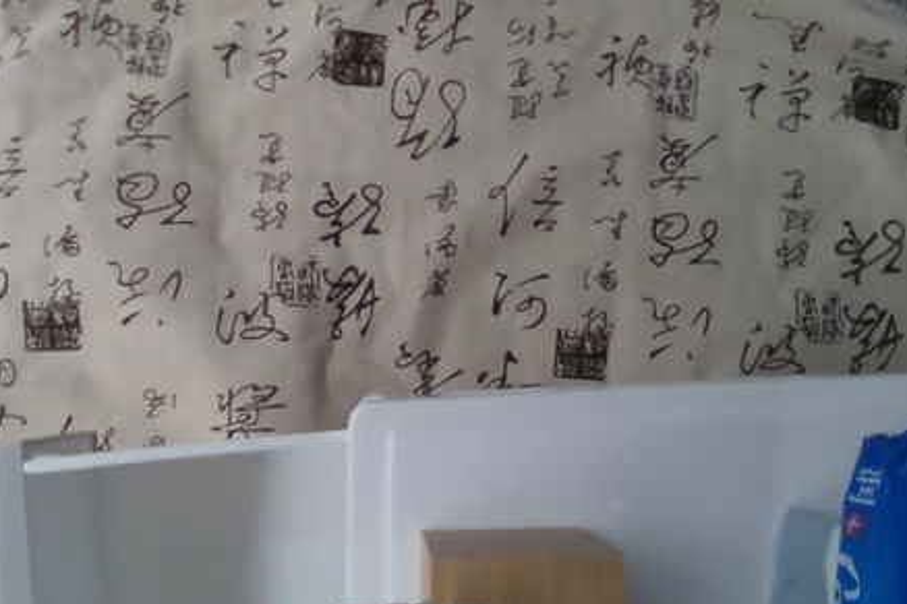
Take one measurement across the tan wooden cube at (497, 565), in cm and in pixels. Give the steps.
Actual span ≈ 6.6 cm
Endpoints: (423, 544), (626, 601)
Span in the image = sqrt((626 - 423)^2 + (601 - 544)^2) = 211 px
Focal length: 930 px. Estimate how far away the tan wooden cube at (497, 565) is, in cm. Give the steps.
Distance from the camera = focal length * actual span / span in the image = 930 * 6.6 / 211 = 29.1 cm
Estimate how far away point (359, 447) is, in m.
0.337
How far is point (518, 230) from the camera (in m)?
0.541
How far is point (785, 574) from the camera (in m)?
0.337
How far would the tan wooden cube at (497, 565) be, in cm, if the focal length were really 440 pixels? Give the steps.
Distance from the camera = focal length * actual span / span in the image = 440 * 6.6 / 211 = 13.8 cm
